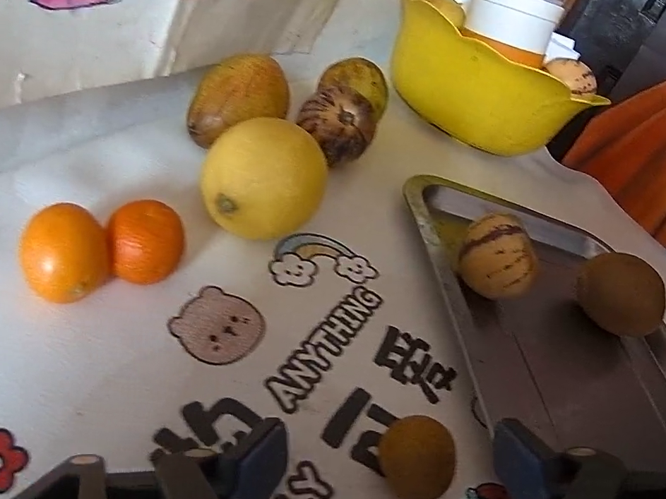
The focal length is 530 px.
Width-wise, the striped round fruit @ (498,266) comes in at 4.1 centimetres.
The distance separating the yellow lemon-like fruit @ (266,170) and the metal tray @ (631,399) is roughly 24.0 centimetres.
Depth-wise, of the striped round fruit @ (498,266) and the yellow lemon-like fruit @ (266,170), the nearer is the yellow lemon-like fruit.
